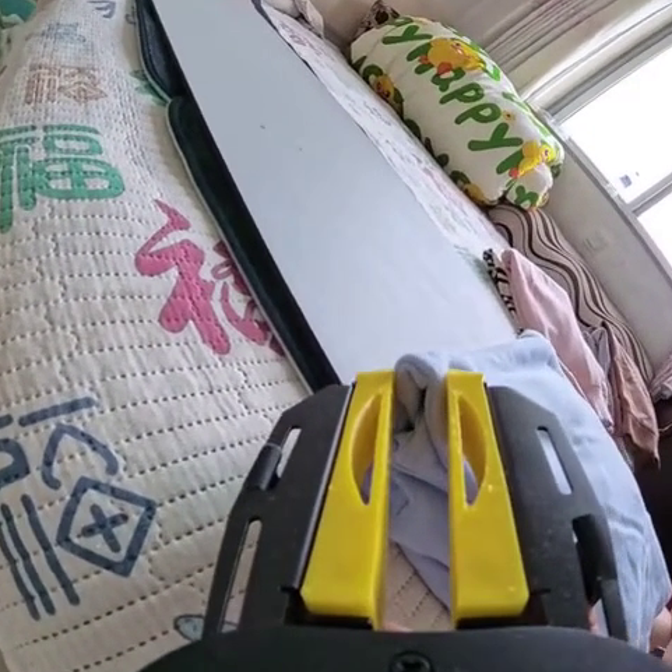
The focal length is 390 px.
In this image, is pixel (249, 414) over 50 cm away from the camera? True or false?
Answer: false
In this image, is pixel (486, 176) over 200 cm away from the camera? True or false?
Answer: false
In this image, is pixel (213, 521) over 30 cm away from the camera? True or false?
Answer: false
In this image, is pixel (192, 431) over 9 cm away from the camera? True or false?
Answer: true
